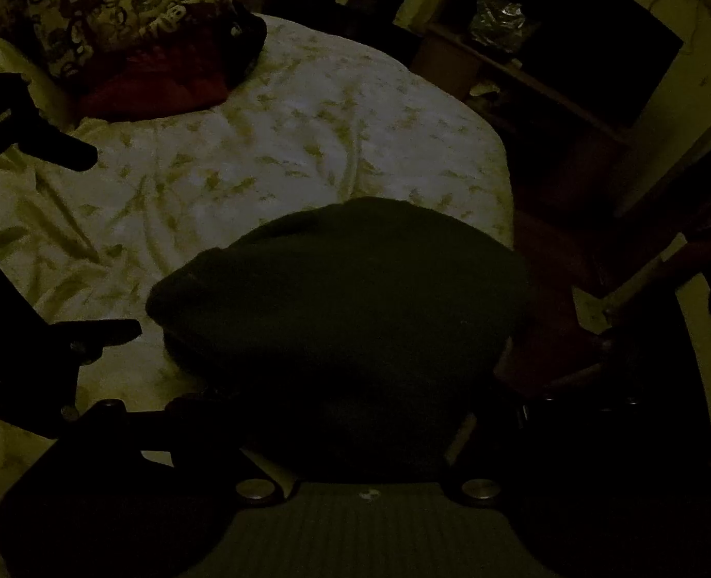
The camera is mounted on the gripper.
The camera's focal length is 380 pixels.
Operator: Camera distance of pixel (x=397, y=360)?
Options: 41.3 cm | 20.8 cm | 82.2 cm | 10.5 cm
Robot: 20.8 cm
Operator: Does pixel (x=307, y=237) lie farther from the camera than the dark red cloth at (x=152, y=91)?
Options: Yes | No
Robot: No
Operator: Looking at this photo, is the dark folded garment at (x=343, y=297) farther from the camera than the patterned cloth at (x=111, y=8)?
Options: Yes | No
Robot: No
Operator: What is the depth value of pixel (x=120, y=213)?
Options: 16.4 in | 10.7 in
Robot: 16.4 in
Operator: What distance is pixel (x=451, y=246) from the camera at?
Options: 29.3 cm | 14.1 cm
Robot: 29.3 cm
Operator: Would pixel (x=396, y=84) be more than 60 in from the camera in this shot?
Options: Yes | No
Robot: No
